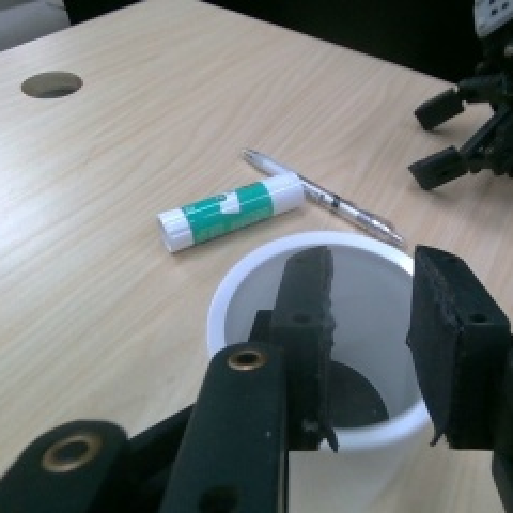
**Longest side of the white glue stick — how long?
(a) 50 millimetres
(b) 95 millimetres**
b

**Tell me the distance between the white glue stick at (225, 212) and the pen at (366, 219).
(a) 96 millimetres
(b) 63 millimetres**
a

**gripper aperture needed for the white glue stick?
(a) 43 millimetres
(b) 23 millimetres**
b

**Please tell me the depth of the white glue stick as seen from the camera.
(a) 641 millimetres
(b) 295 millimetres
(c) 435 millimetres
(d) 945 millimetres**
b

